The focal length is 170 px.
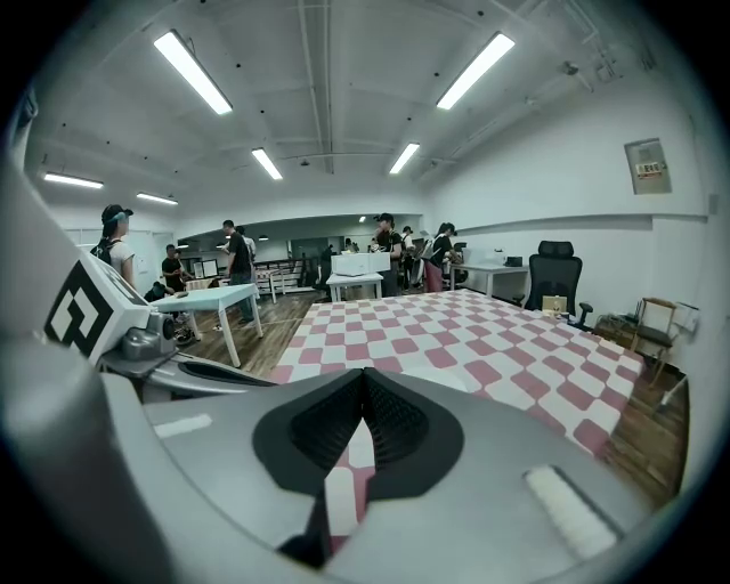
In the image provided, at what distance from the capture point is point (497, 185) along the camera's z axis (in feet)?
7.715

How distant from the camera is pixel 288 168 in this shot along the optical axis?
379.8cm

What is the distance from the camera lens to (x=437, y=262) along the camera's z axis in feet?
8.690

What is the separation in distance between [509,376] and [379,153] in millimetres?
4048

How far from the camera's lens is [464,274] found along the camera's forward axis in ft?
10.833

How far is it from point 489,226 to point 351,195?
3.451 metres

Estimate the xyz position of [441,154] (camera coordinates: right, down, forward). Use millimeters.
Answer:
(1718, -2984, 3180)

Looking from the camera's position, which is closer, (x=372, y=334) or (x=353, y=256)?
(x=372, y=334)

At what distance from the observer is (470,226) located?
3.267 meters

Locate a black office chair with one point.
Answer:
[557, 270]

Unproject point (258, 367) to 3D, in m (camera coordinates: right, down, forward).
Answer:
(-1.063, 0.809, 1.449)

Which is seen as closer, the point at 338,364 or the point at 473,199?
the point at 338,364

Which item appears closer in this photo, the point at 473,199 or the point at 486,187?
the point at 486,187

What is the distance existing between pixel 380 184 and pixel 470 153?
8.100 feet

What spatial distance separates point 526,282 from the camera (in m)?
2.084

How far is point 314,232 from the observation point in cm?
490.7

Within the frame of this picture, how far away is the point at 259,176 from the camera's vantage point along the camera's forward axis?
372.6 centimetres

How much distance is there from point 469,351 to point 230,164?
5.415 meters
